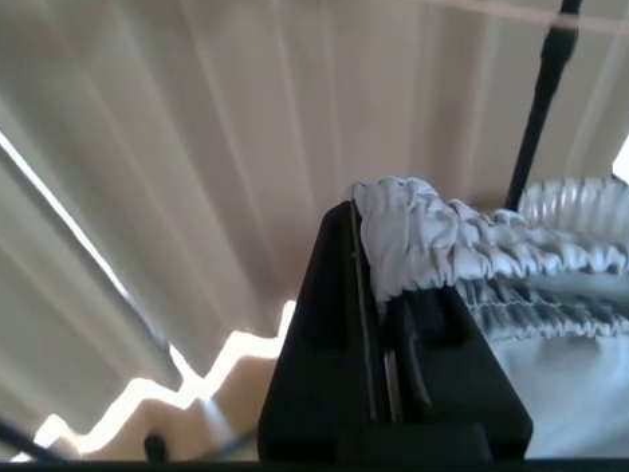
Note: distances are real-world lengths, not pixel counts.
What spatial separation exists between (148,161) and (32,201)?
0.15 meters

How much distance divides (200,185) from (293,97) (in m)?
0.19

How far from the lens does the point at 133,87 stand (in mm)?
524

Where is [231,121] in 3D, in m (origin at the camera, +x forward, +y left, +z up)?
(0.609, 0.116, 0.159)

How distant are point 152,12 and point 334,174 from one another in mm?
370

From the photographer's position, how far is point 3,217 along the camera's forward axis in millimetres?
565

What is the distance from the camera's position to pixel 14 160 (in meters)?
0.52

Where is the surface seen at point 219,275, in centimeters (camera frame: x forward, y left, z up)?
(80.1, 17.4, -7.2)

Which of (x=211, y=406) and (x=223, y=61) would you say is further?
(x=211, y=406)

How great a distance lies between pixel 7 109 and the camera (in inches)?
19.10

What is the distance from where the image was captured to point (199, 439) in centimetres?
95.3

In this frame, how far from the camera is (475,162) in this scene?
2.857 feet

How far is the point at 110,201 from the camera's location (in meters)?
0.62

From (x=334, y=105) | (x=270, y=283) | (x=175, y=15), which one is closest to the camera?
(x=175, y=15)

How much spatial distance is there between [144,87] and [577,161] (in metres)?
0.94

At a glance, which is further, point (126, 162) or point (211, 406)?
point (211, 406)

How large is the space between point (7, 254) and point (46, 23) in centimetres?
32.4

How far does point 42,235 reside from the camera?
60.2cm

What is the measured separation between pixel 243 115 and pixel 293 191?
0.17 m

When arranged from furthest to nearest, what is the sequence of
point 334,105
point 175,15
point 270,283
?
point 270,283 → point 334,105 → point 175,15

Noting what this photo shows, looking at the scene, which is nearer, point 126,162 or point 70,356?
point 126,162

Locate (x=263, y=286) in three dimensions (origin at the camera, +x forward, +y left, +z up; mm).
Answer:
(875, 102, -100)

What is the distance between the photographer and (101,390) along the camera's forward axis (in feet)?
3.01
